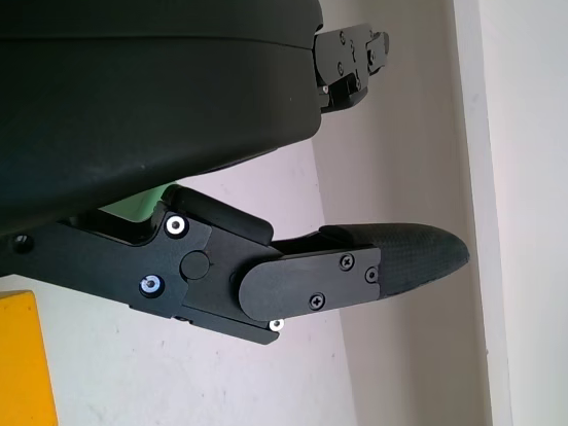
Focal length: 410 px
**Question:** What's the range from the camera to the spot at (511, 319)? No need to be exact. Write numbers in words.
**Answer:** Forty-six centimetres

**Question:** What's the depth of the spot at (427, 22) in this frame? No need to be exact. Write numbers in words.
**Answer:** Forty-three centimetres

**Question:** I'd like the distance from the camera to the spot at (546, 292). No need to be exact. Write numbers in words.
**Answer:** Forty-four centimetres

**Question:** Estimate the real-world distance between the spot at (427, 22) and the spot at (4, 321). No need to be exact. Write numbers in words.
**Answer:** Forty-six centimetres

